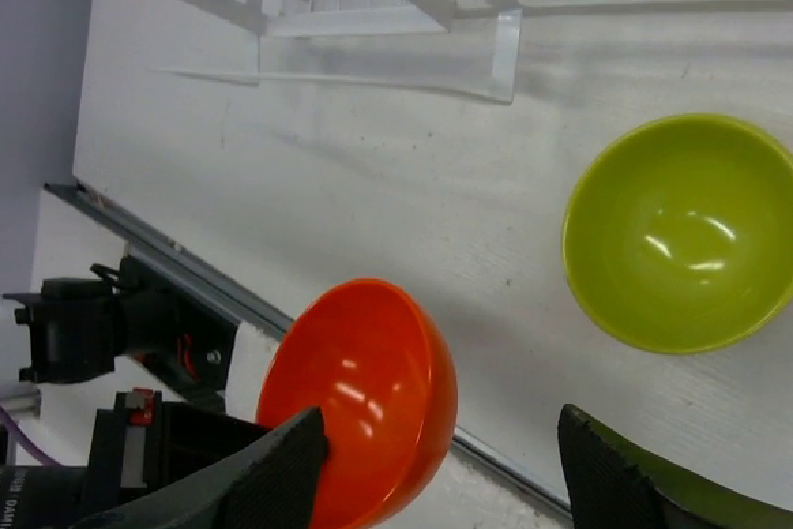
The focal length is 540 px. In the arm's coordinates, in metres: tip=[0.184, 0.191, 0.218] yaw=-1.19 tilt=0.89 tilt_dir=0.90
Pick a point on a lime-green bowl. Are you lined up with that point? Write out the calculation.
Lime-green bowl: pixel (688, 232)
Where the gripper would land if it went straight down: (625, 324)
Error right in the picture ≈ 0.035 m
Error up in the picture ≈ 0.054 m
Picture right, in the arm's axes = (cos(yaw), sin(yaw)) = (cos(-1.19), sin(-1.19)) = (0.372, -0.928)
Picture up, in the arm's axes = (-sin(yaw), cos(yaw)) = (0.928, 0.372)
Move = error right · picture right + error up · picture up = 0.035 · (0.372, -0.928) + 0.054 · (0.928, 0.372) = (0.063, -0.012) m
Goal = tip + move = (0.184, 0.191) + (0.063, -0.012) = (0.247, 0.179) m
Length of the move = √(0.063² + (-0.012)²) = 0.064 m
Lined up (within 0.02 m)? 0.064 ≥ 0.02, so no
